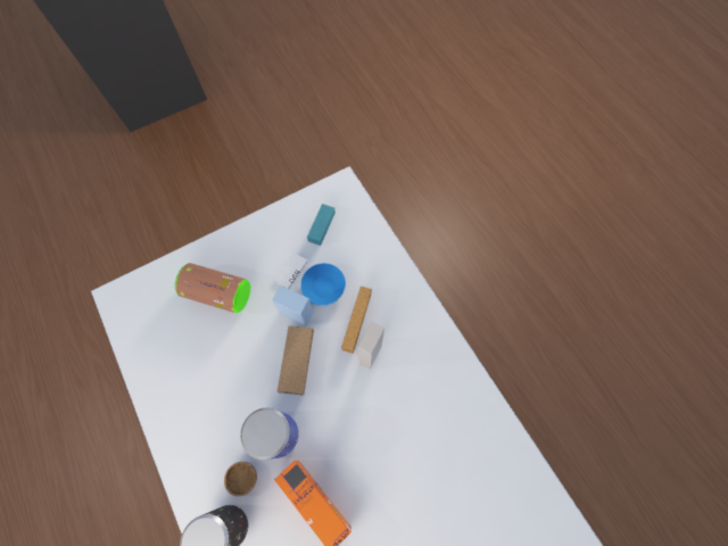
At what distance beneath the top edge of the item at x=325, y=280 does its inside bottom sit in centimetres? Approx. 1.8 centimetres.
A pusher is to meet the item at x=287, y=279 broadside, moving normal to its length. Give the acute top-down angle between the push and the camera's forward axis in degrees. Approx. 59°.
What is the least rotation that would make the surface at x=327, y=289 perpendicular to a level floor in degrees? Approx. 89°.
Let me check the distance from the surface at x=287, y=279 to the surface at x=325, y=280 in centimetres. Approx. 7.5 centimetres.
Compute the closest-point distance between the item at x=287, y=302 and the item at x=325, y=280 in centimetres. Approx. 0.9 centimetres.
